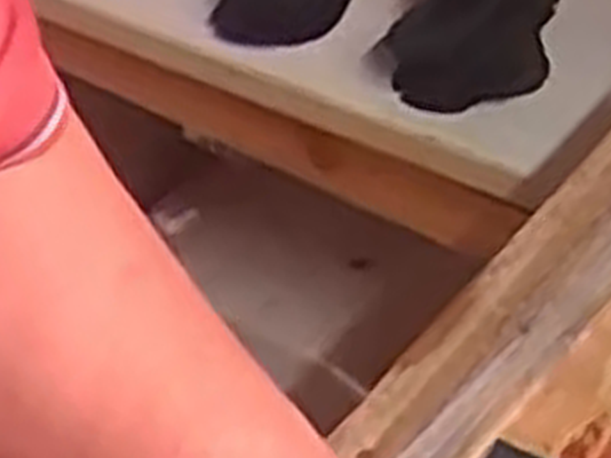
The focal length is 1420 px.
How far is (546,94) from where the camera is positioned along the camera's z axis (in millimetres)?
974

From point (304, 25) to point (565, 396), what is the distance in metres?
0.573

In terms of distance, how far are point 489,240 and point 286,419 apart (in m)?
0.609

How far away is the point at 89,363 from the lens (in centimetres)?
38.1

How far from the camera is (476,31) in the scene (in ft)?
3.254

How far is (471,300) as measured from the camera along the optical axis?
0.501 meters

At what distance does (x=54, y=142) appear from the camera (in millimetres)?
415

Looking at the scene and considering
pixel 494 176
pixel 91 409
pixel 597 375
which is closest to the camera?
pixel 91 409

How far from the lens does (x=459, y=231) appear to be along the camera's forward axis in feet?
3.265

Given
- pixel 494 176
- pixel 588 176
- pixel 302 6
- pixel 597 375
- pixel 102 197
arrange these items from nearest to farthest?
pixel 102 197 < pixel 597 375 < pixel 588 176 < pixel 494 176 < pixel 302 6

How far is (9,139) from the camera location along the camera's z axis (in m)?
0.399

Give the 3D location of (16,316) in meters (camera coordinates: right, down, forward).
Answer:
(-0.078, 0.024, 0.390)

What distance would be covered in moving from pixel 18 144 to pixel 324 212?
1249 millimetres

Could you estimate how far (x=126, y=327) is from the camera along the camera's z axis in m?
0.390

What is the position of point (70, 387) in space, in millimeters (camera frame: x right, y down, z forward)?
(-62, 42, 378)

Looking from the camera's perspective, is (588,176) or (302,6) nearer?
(588,176)

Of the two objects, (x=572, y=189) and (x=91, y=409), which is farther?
(x=572, y=189)

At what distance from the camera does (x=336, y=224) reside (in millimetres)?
1632

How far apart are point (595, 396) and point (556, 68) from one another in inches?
20.89

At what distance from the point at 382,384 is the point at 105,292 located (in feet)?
0.386

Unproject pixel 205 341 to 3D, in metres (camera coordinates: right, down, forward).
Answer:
(-0.028, 0.031, 0.397)

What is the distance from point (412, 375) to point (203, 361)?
105 millimetres

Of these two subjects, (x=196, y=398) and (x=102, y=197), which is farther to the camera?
(x=102, y=197)
